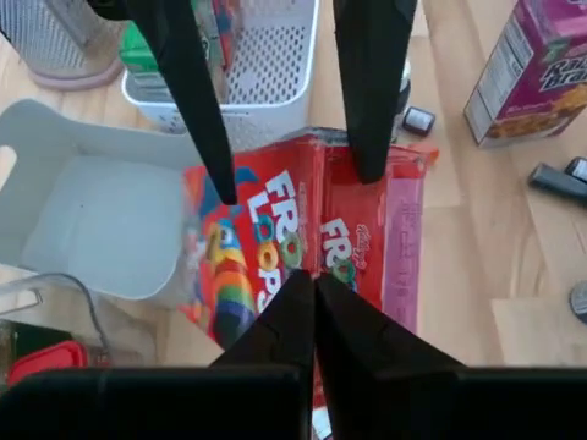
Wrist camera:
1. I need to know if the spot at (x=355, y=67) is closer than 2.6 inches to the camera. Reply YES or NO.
NO
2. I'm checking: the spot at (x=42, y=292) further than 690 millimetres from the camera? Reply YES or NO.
NO
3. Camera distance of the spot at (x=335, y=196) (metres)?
0.112 metres
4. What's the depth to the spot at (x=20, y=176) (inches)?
13.4 inches
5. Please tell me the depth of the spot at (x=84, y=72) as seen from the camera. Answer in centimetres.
41.5 centimetres
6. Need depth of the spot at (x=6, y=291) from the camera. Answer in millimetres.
344 millimetres
